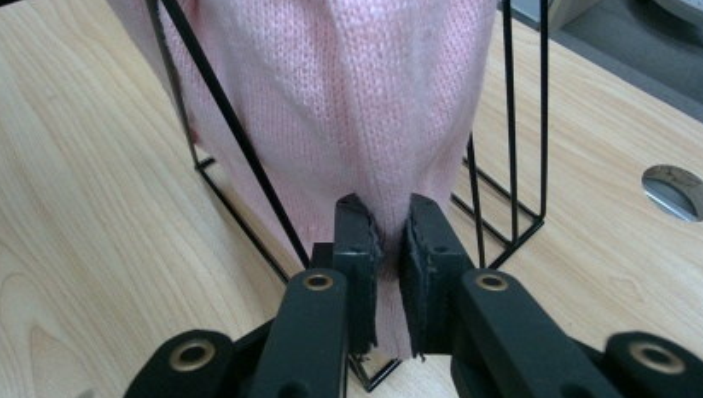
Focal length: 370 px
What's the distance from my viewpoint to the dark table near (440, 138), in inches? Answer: There isn't a dark table in this view.
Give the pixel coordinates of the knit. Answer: (333, 105)
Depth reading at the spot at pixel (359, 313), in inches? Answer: The spot at pixel (359, 313) sits about 3.1 inches away.
